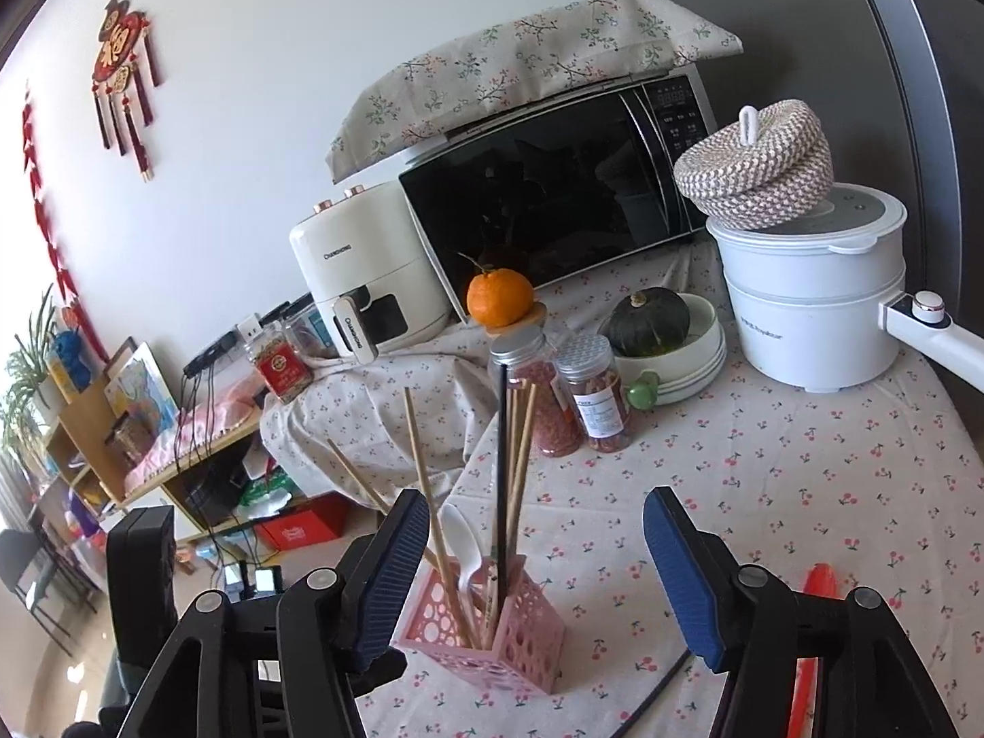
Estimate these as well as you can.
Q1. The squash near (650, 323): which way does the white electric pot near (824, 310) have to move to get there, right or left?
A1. left

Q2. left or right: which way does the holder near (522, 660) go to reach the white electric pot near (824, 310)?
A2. right

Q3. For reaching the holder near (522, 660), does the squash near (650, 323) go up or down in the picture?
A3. down

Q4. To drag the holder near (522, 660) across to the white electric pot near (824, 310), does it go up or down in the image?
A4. up

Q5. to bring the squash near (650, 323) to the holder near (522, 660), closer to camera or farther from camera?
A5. closer

